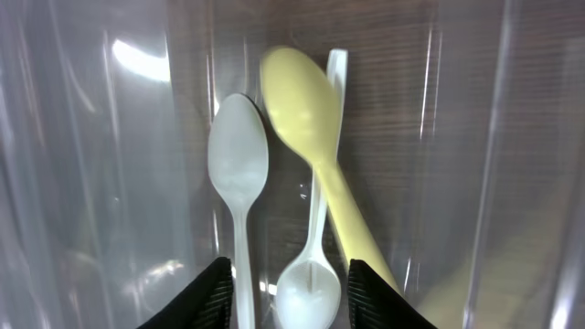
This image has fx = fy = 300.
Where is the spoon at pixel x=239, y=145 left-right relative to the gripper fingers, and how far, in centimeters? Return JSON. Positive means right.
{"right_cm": -2.6}
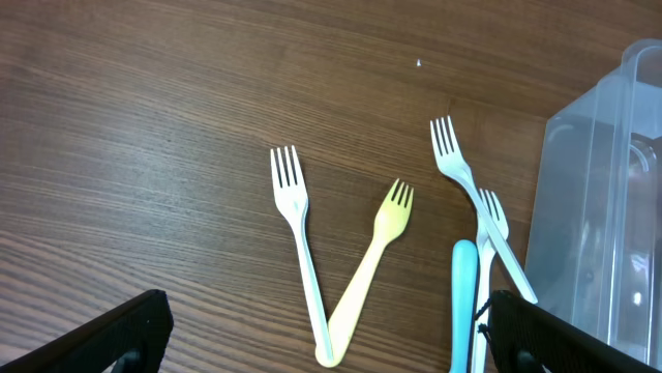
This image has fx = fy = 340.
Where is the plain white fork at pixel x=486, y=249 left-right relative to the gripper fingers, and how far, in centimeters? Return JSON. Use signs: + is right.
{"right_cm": 12.9}
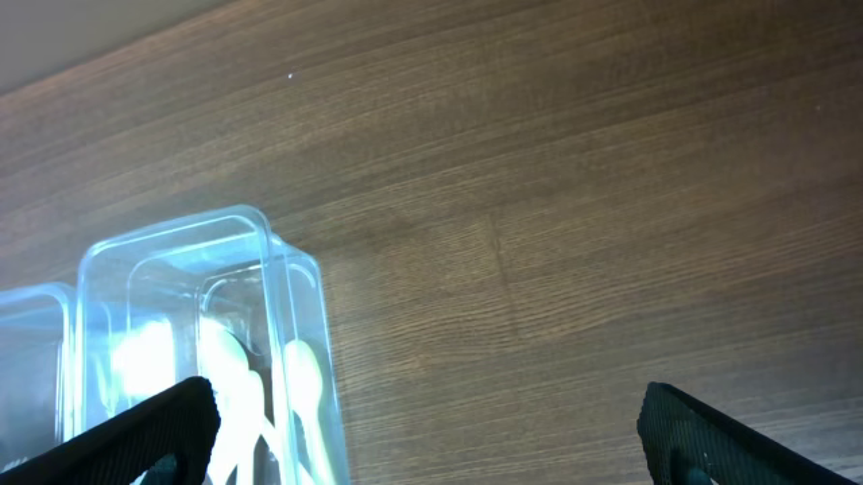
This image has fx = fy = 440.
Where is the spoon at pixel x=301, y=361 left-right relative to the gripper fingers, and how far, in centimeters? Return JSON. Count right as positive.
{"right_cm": -9.8}
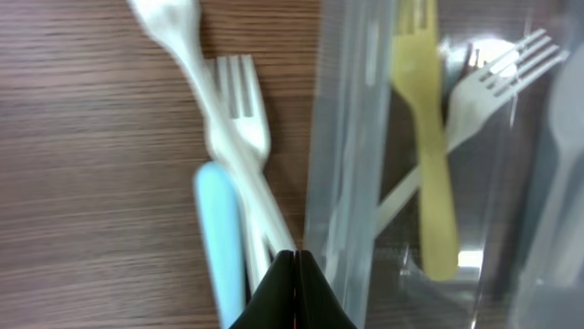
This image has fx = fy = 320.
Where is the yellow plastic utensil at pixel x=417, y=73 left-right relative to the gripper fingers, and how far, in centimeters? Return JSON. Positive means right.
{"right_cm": 6.5}
